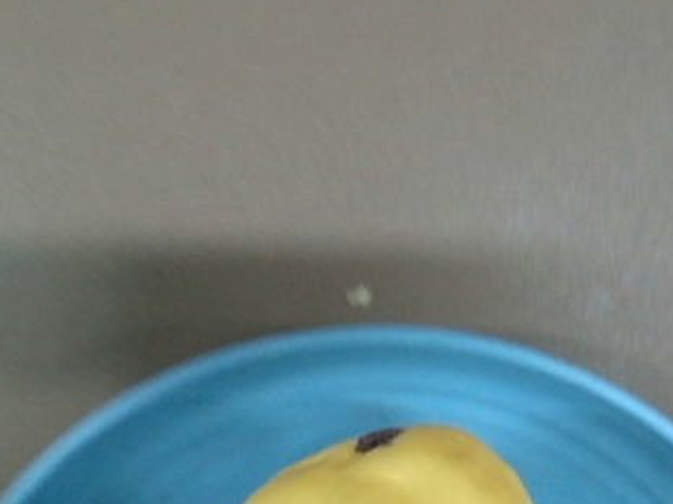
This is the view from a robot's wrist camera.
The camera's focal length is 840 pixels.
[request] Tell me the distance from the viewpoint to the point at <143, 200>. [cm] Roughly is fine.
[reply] 19 cm
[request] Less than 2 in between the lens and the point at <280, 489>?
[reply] No
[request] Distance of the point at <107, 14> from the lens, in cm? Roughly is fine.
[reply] 20 cm
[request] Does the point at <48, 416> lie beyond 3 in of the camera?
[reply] Yes
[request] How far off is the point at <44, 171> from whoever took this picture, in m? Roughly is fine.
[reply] 0.20 m
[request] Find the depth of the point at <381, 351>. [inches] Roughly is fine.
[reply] 7 in
